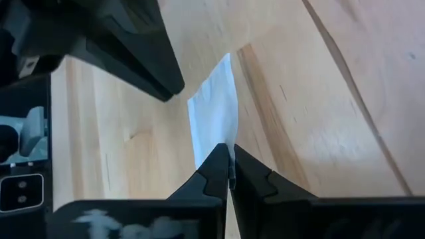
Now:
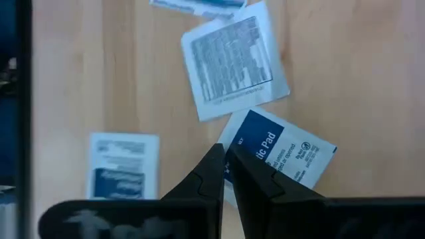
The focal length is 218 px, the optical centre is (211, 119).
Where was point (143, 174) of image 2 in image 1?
out of view
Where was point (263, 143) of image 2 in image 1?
out of view
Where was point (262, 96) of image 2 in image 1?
out of view
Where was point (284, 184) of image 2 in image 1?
on the gripper
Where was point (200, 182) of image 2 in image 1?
on the gripper
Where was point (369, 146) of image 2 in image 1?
out of view
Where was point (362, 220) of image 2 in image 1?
on the gripper
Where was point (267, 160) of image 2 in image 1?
on the gripper
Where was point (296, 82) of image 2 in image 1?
out of view
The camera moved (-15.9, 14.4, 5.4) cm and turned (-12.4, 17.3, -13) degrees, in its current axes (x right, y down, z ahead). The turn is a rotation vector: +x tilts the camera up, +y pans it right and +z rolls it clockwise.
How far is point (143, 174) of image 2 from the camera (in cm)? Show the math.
In image 1: out of view, so can't triangulate
Depth by eye ≈ 12.6 cm
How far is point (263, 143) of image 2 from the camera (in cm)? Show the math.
In image 1: out of view, so can't triangulate
Depth by eye ≈ 10.3 cm
